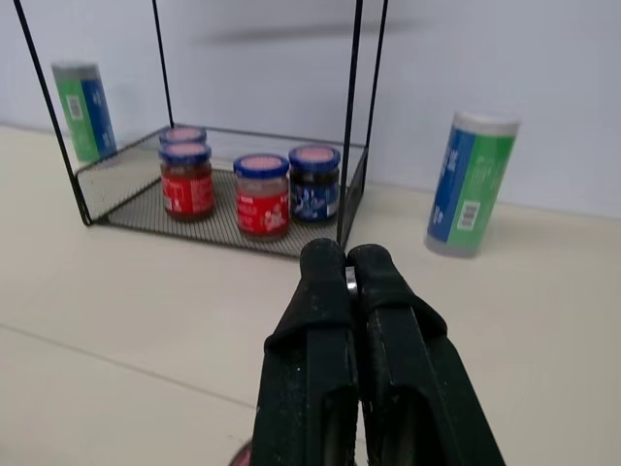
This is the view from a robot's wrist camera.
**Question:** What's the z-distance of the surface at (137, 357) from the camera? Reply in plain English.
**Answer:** The surface at (137, 357) lies at roughly 0.282 metres from the camera.

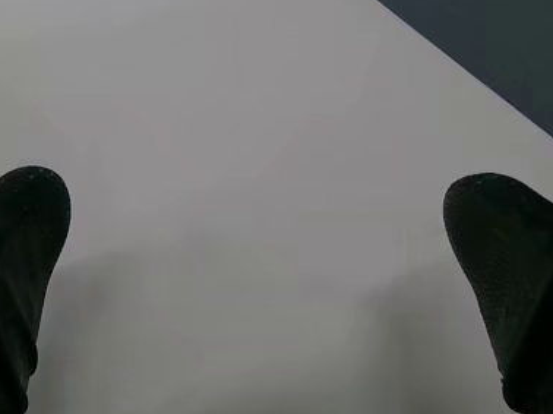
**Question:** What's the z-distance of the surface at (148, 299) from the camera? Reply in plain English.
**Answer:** The surface at (148, 299) lies at roughly 0.135 metres from the camera.

